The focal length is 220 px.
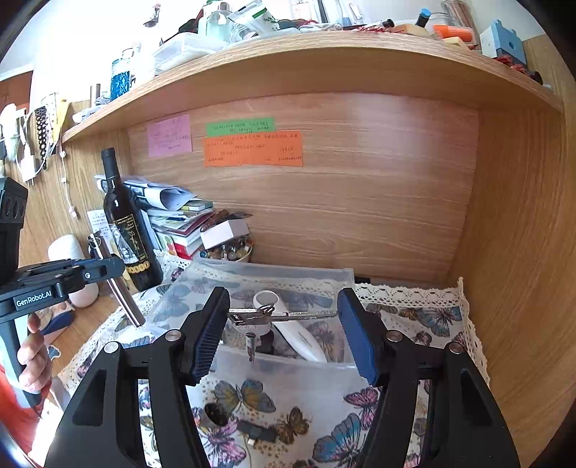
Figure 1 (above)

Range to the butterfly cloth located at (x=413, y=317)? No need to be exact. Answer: about 12 inches
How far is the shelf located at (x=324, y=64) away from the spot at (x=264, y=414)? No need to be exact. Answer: about 14 inches
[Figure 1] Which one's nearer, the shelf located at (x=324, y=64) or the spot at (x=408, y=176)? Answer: the shelf located at (x=324, y=64)
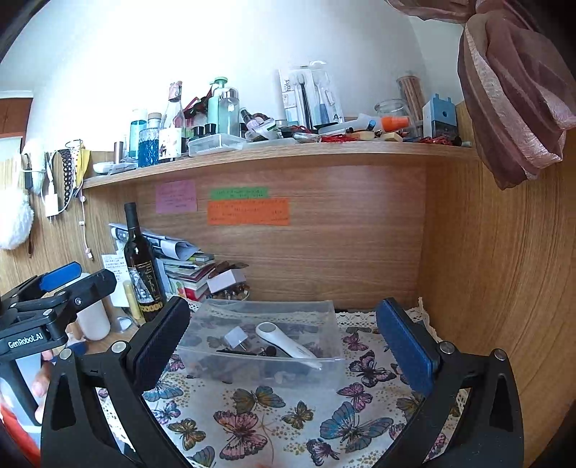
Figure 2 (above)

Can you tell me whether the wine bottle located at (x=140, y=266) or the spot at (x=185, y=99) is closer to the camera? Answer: the wine bottle located at (x=140, y=266)
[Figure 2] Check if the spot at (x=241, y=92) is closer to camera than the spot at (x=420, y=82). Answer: no
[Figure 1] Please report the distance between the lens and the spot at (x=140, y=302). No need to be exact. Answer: about 14 inches
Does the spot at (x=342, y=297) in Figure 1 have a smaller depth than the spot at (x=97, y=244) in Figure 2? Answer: yes
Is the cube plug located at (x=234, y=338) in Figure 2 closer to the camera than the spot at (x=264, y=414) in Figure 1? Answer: no
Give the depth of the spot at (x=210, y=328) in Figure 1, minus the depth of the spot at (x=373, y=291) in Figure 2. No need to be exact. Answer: -16 inches
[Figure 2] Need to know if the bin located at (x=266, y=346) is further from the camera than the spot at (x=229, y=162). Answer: yes
